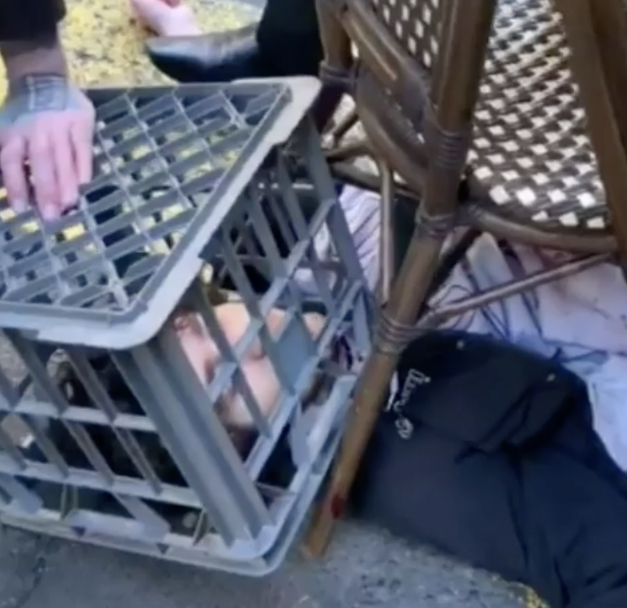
distance from camera to the black shoe = 2.9 m
